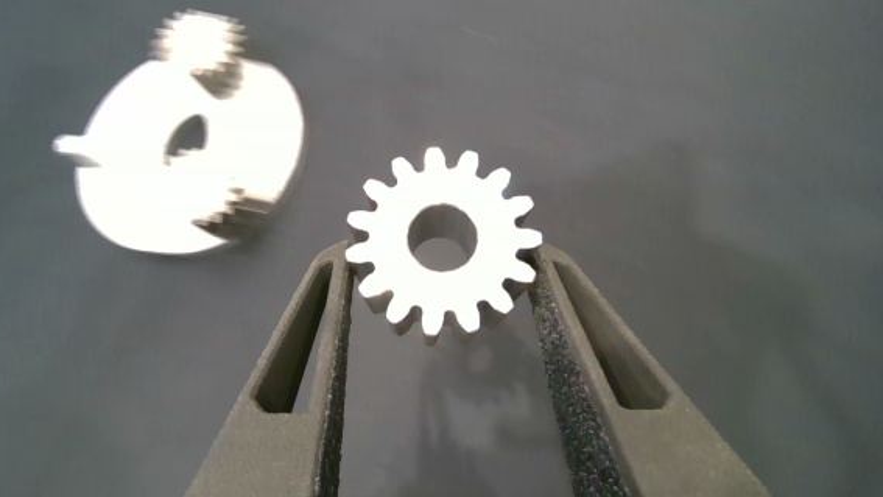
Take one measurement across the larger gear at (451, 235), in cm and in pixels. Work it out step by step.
True span: about 3.8 cm
Endpoints: (369, 302), (502, 194)
Span in pixels = sqrt((502 - 369)^2 + (302 - 194)^2) = 171 px
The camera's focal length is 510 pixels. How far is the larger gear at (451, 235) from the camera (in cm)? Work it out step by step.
Distance = focal length * true span / span in pixels = 510 * 3.8 / 171 = 11.3 cm
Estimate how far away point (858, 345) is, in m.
0.206
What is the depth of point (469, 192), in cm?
11.2
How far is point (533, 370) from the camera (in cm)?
23.5
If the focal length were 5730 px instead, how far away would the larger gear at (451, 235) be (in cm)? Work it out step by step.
Distance = focal length * true span / span in pixels = 5730 * 3.8 / 171 = 127.3 cm
